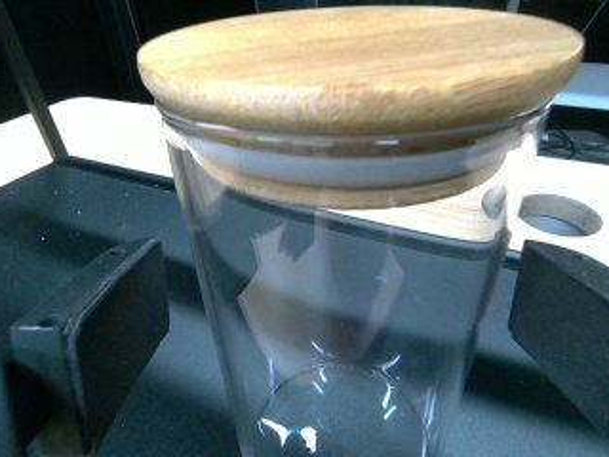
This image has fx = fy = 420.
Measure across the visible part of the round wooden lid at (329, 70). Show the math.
True size: about 5.6 cm
Endpoints: (139, 70), (573, 70)
Size in pixels = 573 - 139 = 434 px
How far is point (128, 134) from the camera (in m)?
0.419
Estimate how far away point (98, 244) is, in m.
0.240
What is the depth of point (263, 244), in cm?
6.2
